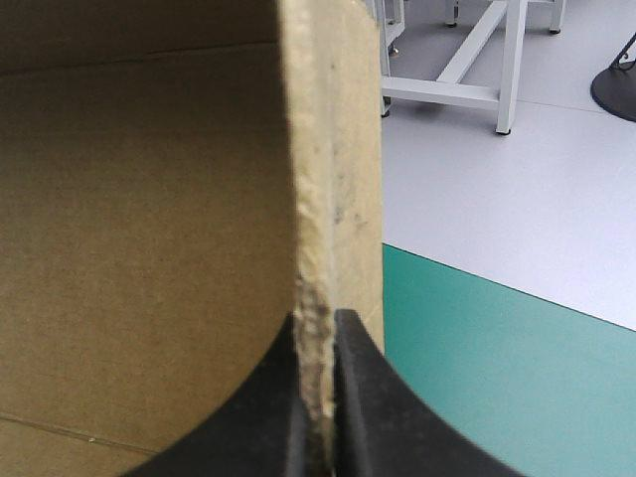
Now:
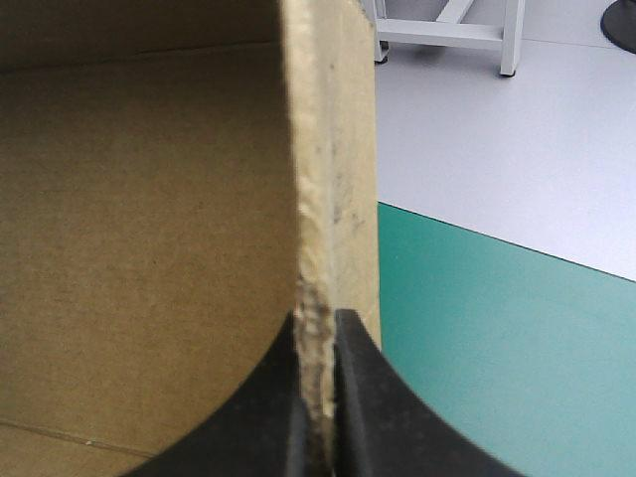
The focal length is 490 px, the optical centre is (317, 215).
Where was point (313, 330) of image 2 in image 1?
moved
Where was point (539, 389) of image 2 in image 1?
[533, 419]
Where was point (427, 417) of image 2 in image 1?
on the gripper
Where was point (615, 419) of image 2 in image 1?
[602, 448]
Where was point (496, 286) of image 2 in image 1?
[495, 325]
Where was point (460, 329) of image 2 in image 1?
[462, 363]
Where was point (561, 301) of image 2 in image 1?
[554, 340]
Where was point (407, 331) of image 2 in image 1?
[414, 363]
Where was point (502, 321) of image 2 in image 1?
[500, 357]
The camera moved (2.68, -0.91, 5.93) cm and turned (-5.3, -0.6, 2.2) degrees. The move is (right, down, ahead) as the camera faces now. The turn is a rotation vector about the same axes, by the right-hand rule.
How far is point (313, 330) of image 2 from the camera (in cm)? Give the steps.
Same point in image 1: it moved, so can't triangulate
Depth by eye: about 9.3 cm
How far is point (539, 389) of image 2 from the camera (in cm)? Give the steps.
Same point in image 1: (533, 419)
Lens distortion: small
Corrected for the turn = (533, 419) rotated by (5.3, 0.6, -2.2) degrees = (539, 360)
Parallax in y = 360 - 389 = -29 px
Pixels from centre = 360 - 215 = 145 px
Depth = (focal length * move down - pixels from centre * move ahead) / parallax = (490 * (-0.91) - 145 * 5.93) / (-29) = (-445.9 - 859.85) / (-29) = -1305.75 / (-29) = 45.0 cm
